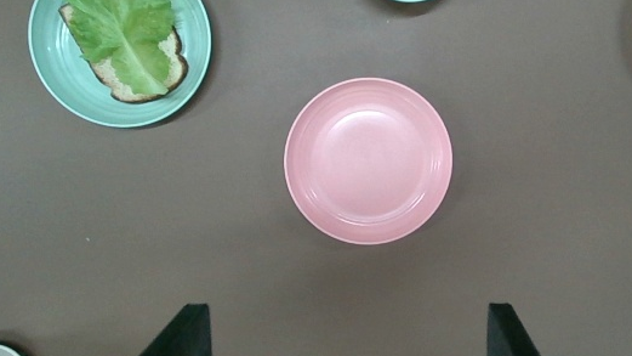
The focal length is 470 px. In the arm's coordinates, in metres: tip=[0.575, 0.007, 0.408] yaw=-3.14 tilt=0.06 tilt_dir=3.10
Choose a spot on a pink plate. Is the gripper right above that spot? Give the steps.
Pink plate: pixel (369, 146)
Going straight down, the gripper lands at: (352, 158)
Gap right in the picture ≈ 0.020 m
Gap up in the picture ≈ 0.014 m
Picture right, in the arm's axes = (cos(yaw), sin(yaw)) = (cos(-3.14), sin(-3.14)) = (-1.000, -0.002)
Picture up, in the arm's axes = (-sin(yaw), cos(yaw)) = (0.002, -1.000)
Move = gap right · picture right + gap up · picture up = 0.020 · (-1.000, -0.002) + 0.014 · (0.002, -1.000) = (-0.020, -0.014) m
Goal = tip + move = (0.575, 0.007) + (-0.020, -0.014) = (0.555, -0.007) m
Length of the move = √((-0.020)² + (-0.014)²) = 0.024 m
Lined up (within 0.02 m)? 0.024 ≥ 0.02, so no
